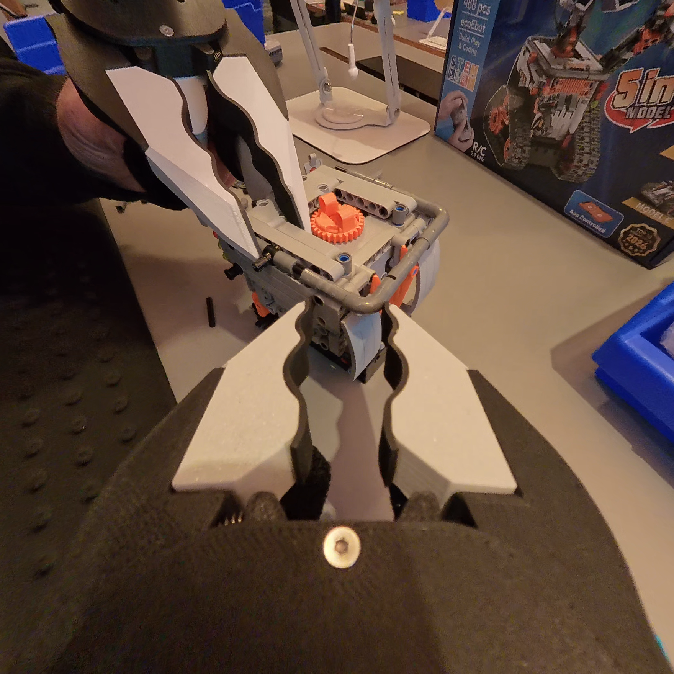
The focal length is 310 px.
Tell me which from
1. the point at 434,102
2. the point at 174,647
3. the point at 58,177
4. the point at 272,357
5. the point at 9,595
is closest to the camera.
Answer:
the point at 174,647

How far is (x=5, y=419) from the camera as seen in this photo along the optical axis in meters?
0.20

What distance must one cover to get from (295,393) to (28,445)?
200mm

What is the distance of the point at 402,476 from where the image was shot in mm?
72

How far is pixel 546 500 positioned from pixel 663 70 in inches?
13.24

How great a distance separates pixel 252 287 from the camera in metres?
0.20

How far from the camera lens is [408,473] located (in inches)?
2.76

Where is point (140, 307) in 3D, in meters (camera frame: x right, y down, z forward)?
(-0.168, -0.026, 0.269)

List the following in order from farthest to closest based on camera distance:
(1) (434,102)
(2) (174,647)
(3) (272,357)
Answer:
1. (1) (434,102)
2. (3) (272,357)
3. (2) (174,647)

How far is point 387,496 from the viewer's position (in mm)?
182

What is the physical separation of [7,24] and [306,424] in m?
0.70

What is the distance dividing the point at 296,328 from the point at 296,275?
0.142 ft

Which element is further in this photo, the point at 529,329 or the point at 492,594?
the point at 529,329

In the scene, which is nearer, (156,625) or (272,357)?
(156,625)

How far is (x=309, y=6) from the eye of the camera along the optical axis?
233.3 cm

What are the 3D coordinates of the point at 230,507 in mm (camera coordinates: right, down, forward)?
(-21, 34, 62)

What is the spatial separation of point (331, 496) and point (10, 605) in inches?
5.99

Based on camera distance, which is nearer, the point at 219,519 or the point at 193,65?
the point at 219,519

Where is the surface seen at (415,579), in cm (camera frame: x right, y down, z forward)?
(1.2, 3.6, 4.6)

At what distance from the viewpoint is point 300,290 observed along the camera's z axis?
0.15 meters

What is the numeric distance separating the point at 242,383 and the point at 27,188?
29.5 centimetres

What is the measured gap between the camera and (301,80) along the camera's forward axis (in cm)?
56.3

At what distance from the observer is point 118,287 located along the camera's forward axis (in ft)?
0.88
